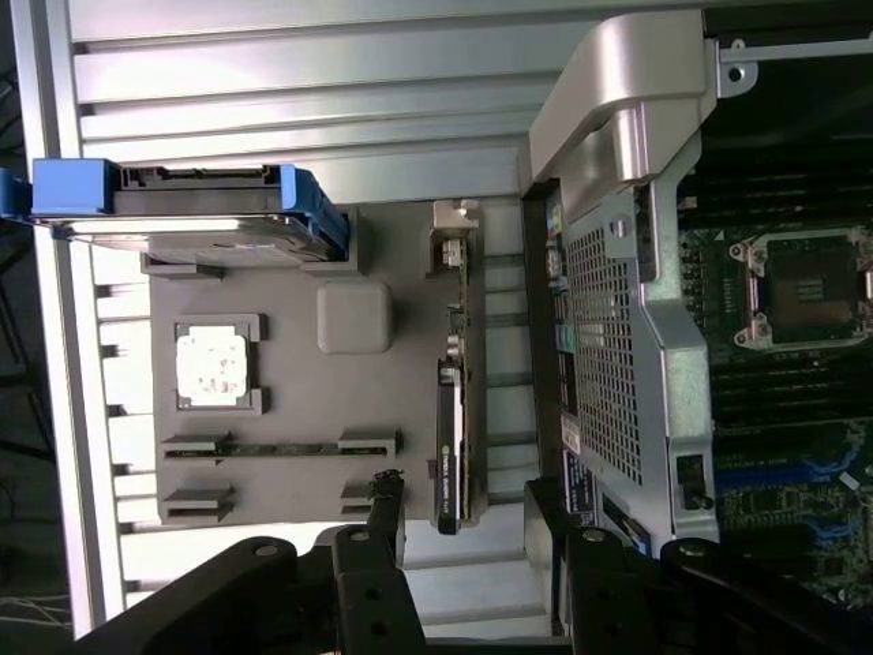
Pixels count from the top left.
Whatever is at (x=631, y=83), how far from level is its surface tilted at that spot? 12 degrees
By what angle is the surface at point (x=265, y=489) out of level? 4 degrees
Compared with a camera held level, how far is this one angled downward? 88 degrees
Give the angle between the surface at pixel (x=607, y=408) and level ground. 86 degrees
